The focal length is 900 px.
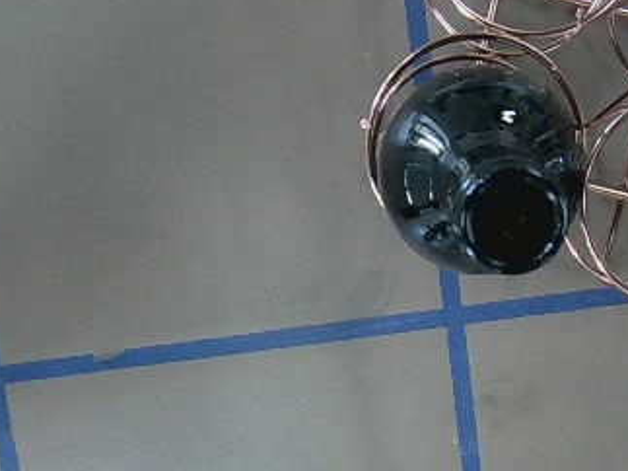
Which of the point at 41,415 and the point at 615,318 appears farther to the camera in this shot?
the point at 41,415

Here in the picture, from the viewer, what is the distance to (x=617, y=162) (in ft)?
1.46

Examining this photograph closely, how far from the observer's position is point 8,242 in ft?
1.58

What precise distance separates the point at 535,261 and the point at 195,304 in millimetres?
289

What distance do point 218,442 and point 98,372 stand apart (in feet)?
0.24

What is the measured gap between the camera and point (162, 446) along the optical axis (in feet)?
1.58

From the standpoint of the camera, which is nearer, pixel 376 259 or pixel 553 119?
pixel 553 119

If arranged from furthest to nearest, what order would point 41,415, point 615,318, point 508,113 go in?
point 41,415 > point 615,318 > point 508,113

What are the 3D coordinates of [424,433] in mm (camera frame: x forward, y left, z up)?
(467, -58, -104)

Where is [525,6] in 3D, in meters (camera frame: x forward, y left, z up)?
(0.450, -0.105, 0.113)

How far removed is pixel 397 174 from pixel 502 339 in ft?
0.62

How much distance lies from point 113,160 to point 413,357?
0.597ft

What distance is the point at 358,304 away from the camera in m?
0.47

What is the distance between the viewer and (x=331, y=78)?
461mm

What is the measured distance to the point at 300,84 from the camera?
1.517 feet

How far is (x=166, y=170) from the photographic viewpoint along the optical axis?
18.57 inches

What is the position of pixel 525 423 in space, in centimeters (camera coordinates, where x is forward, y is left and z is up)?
(46.2, -11.1, -9.8)

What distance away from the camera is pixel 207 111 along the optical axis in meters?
0.47

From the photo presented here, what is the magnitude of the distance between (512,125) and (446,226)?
0.04 m

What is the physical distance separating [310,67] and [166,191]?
3.79 inches

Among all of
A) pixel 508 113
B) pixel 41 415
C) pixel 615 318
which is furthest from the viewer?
pixel 41 415

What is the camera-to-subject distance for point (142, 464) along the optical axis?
48.3 cm

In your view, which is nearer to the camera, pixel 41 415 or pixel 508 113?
pixel 508 113
